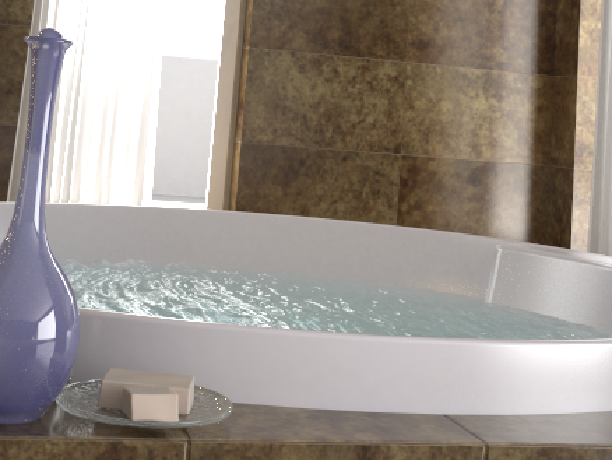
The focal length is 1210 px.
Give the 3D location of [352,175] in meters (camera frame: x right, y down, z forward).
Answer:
(0.18, -0.21, 4.73)

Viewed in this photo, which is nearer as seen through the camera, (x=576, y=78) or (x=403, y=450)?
(x=403, y=450)

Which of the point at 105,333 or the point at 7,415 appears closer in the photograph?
the point at 7,415

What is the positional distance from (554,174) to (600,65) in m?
0.61

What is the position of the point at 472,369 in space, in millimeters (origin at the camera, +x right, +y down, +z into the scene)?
(203, 162, 1568)

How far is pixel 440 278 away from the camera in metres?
3.08

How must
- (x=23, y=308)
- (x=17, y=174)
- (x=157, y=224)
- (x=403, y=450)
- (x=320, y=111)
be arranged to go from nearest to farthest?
(x=23, y=308), (x=403, y=450), (x=157, y=224), (x=17, y=174), (x=320, y=111)

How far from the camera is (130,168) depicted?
14.8 ft

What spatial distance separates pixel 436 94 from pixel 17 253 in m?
3.59

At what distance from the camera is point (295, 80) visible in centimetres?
463

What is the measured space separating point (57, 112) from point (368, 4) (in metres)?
1.26

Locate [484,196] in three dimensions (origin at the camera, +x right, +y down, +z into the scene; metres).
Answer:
(0.70, -0.13, 4.88)

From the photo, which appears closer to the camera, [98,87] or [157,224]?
[157,224]

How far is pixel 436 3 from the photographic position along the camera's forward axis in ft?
15.6

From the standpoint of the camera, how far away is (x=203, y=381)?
153cm

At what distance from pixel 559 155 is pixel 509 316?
7.34ft

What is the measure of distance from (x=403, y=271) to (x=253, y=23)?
1733 millimetres

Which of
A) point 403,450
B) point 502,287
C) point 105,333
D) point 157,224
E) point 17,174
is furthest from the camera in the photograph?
point 17,174

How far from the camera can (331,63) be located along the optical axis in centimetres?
466

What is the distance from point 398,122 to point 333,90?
0.96ft

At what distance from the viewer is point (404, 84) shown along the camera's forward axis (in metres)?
4.75

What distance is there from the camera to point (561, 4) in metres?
4.85

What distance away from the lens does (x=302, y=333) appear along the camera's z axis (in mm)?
1523
